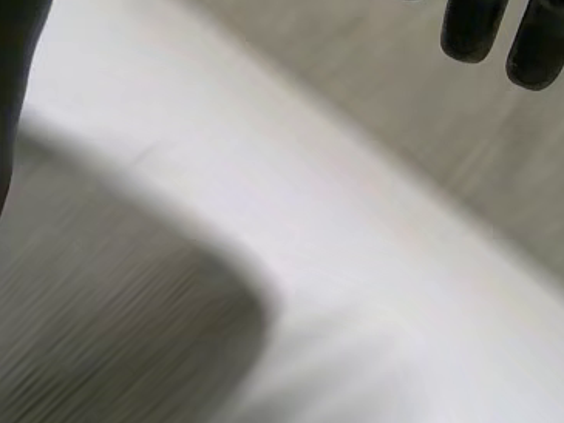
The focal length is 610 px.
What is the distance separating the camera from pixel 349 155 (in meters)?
0.683

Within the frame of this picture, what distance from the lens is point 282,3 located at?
0.778m

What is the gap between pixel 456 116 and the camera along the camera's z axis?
66.1 centimetres

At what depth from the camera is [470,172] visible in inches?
25.90

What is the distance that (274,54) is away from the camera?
0.794 metres

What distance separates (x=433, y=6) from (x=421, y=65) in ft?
0.209

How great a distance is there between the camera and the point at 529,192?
2.047 ft

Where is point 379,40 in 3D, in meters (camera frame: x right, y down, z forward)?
(0.113, -0.198, 0.705)

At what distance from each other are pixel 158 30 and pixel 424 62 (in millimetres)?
332

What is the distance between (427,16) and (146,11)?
36.5 cm

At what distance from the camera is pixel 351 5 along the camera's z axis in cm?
72.0

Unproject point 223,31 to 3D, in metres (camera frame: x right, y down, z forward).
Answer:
(-0.080, -0.248, 0.838)

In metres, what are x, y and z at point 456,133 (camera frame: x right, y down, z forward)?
(0.191, -0.085, 0.663)

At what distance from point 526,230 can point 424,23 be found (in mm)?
251

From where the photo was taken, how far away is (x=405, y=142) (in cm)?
69.8

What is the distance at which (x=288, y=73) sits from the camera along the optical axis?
78.4cm

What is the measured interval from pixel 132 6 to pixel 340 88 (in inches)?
11.54

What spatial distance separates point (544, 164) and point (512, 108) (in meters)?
0.066
